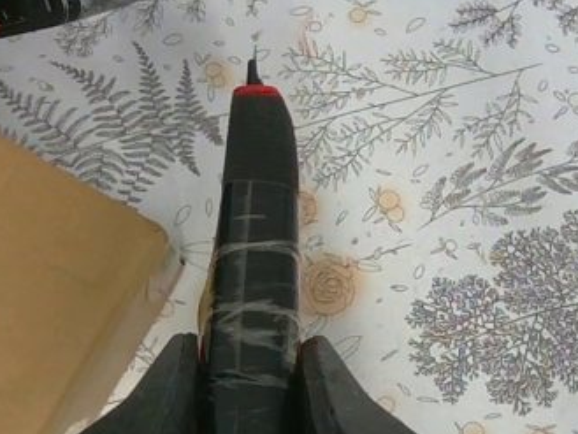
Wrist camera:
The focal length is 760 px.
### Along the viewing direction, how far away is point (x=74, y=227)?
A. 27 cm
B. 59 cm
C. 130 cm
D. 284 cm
A

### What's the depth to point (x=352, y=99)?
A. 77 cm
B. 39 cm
B

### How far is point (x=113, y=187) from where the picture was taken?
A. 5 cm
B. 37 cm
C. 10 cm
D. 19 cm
B

